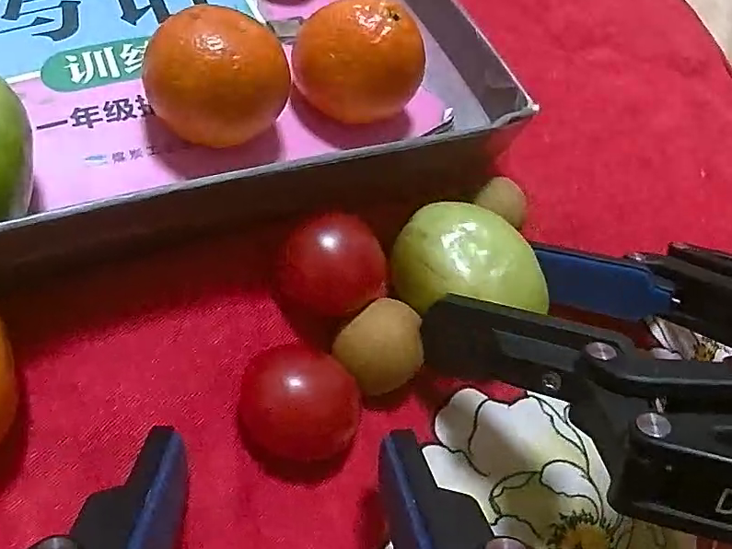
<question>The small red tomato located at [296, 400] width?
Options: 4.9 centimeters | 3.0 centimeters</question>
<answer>3.0 centimeters</answer>
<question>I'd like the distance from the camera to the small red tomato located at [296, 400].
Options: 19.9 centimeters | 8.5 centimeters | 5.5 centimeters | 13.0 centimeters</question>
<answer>13.0 centimeters</answer>
